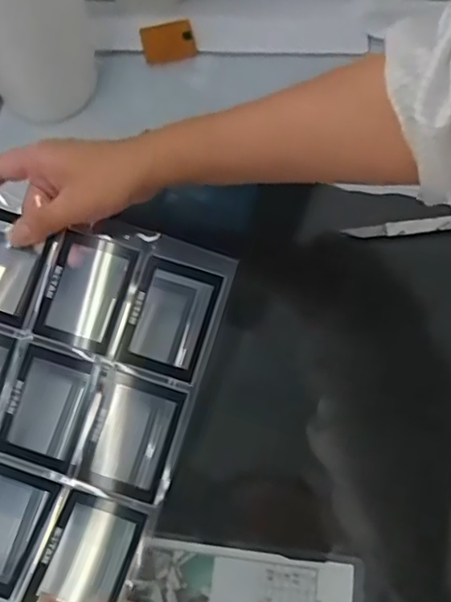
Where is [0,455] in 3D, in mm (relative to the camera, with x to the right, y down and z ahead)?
(-170, 116, 448)

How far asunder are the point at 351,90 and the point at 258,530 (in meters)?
0.660

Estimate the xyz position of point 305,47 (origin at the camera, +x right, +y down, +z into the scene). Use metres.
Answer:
(0.076, -0.243, 0.613)

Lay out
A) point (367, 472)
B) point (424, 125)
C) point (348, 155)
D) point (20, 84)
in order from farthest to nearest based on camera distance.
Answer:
point (367, 472), point (20, 84), point (348, 155), point (424, 125)

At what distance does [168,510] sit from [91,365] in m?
0.474

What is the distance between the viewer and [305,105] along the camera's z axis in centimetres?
40.8

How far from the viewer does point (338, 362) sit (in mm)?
725

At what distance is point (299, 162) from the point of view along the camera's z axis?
1.419ft

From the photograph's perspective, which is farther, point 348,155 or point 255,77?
point 255,77

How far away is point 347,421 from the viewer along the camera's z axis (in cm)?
76.0

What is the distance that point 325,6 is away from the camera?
2.025 ft

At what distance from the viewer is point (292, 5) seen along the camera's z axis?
2.028ft

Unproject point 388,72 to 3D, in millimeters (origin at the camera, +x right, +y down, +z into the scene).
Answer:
(94, -133, 377)

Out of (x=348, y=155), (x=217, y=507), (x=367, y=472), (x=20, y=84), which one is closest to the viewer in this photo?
(x=348, y=155)

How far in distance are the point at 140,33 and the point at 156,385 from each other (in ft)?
1.169

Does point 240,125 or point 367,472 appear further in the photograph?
point 367,472

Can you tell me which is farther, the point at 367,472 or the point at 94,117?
the point at 367,472

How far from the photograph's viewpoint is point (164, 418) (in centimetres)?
49.1

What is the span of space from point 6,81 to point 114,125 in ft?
0.376

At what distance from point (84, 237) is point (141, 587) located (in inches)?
10.60

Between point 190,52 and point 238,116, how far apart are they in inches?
8.58

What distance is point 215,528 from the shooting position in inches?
34.01

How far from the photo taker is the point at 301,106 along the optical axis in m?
0.409
